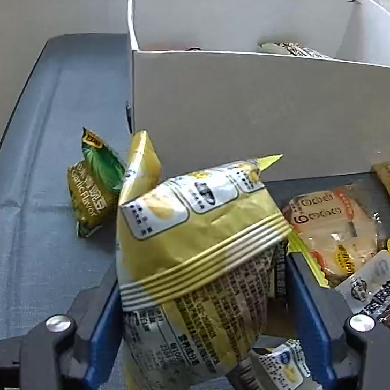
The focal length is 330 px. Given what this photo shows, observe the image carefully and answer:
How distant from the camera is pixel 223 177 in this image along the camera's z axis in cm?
10.3

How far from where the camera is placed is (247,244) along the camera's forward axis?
3.76 inches

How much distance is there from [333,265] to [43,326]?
191 mm

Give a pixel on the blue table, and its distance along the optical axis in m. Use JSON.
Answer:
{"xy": [19, 232], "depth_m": 0.221}

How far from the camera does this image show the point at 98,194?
21.4 cm

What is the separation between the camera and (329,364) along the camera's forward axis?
0.07m

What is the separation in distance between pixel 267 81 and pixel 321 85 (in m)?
0.04

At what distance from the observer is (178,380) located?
3.70 inches

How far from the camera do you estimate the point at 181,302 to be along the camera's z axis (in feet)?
0.29

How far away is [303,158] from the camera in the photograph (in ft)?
0.83

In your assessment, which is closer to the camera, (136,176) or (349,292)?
(136,176)

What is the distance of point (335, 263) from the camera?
21.1 centimetres

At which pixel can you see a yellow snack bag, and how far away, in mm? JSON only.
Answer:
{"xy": [196, 258], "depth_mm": 90}

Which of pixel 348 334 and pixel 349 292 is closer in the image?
pixel 348 334

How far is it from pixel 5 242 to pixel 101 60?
10.19 inches

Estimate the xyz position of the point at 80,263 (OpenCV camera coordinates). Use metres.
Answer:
(-0.078, 0.048, 0.213)

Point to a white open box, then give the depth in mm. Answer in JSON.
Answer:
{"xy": [287, 103], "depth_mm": 205}

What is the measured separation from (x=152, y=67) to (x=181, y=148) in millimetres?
68

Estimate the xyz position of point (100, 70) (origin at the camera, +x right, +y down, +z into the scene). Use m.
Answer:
(-0.113, -0.145, 0.357)

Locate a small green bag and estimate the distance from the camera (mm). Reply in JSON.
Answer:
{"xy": [91, 186], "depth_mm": 217}

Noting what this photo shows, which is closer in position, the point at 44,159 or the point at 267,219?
the point at 267,219
